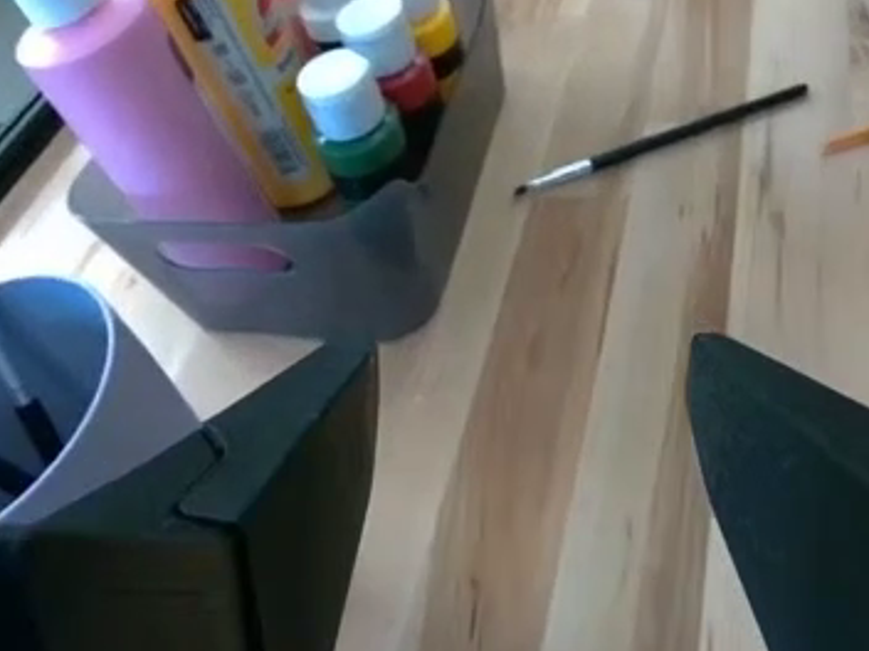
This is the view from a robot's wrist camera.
1. How far left or right, up or down, and forward or back must the fingertips move to reach the pink bottle at pixel (95, 50)?
(A) right: 13 cm, down: 2 cm and forward: 17 cm
(B) left: 13 cm, down: 2 cm and forward: 17 cm
(C) right: 13 cm, up: 2 cm and forward: 17 cm
(D) left: 13 cm, up: 2 cm and forward: 17 cm
(D)
2. need to line the fingers up with the dark grey tray at pixel (359, 287), which way, left or right?
(A) right
(B) left
(B)
3. How far away is the purple cup at pixel (72, 358) from the hand's fingertips?
(A) 33 cm
(B) 12 cm
(C) 16 cm
(D) 23 cm
(C)
4. How deep is the dark grey tray at pixel (359, 287) relative to the fingertips, in the gripper's pointing direction?
(A) 9 cm
(B) 2 cm
(C) 18 cm
(D) 4 cm
(C)
